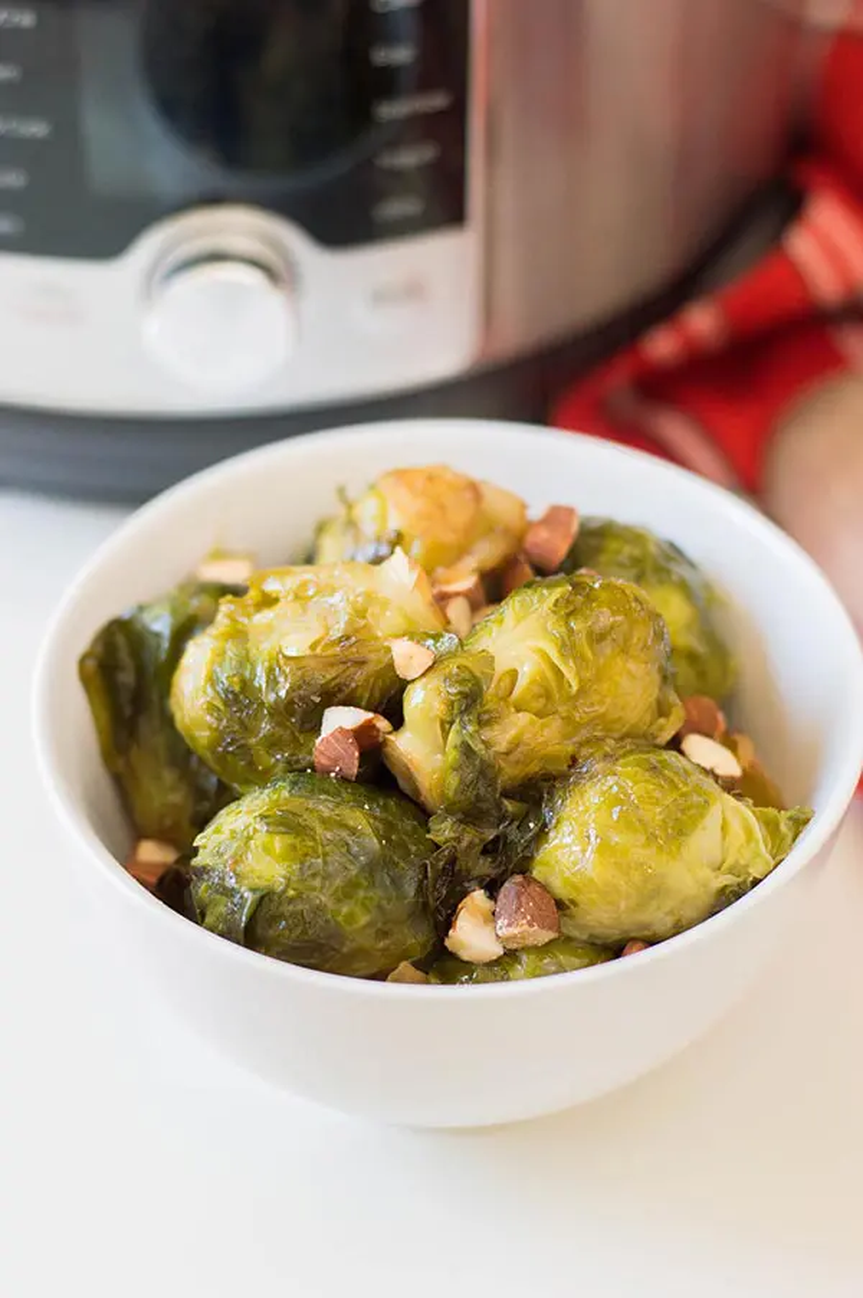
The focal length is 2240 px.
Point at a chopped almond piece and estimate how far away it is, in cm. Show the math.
Pixel: (347, 740)
Edge pixels: (318, 773), (374, 713)
Apparent size = sqrt((374 - 318)^2 + (773 - 713)^2) = 82 px
Actual size: about 1.1 cm
Distance = focal length * actual size / apparent size = 2240 * 1.1 / 82 = 30.0 cm
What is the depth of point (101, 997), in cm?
33.8
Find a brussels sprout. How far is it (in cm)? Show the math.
Pixel: (534, 694)
Edge pixels: (399, 777), (660, 619)
Apparent size = sqrt((660 - 399)^2 + (777 - 619)^2) = 305 px
Actual size: about 4.2 cm
Distance = focal length * actual size / apparent size = 2240 * 4.2 / 305 = 30.8 cm
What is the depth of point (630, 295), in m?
0.42
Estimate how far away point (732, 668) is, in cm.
34.2
